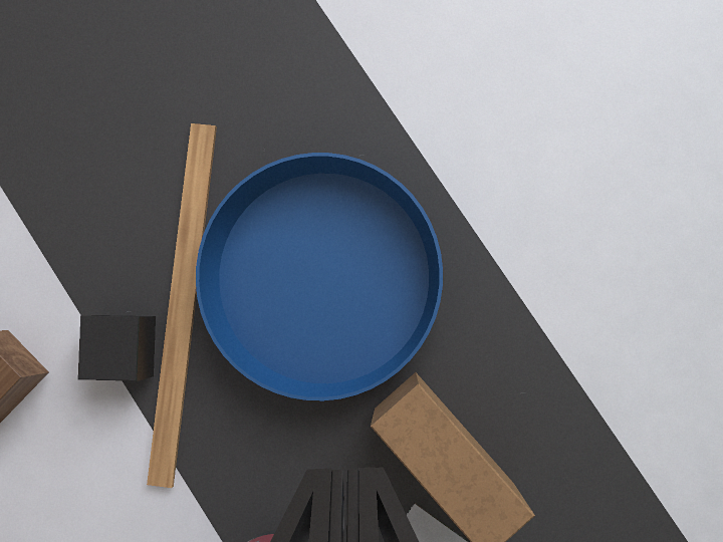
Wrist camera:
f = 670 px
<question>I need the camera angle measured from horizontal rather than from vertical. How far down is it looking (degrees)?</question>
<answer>85</answer>
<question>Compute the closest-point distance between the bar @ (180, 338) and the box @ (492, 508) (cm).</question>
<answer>12</answer>
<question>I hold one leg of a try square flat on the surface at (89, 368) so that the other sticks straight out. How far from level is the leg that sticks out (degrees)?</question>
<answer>90</answer>
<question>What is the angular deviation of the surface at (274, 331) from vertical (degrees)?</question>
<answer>90</answer>
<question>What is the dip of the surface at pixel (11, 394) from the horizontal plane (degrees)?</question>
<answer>89</answer>
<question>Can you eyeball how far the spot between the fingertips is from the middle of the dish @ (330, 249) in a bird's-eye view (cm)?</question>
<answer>6</answer>
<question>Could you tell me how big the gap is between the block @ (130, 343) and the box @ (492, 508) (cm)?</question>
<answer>14</answer>
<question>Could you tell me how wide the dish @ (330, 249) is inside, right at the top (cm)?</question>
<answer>14</answer>
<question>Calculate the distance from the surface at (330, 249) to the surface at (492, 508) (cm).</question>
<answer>17</answer>
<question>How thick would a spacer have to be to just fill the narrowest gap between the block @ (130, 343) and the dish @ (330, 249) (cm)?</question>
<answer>4</answer>
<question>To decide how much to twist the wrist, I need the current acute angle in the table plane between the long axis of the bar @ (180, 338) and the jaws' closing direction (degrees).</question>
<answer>82</answer>
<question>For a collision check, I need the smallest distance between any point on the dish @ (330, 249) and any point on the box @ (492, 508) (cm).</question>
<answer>1</answer>
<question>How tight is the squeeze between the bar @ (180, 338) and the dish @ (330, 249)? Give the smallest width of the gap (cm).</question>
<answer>1</answer>
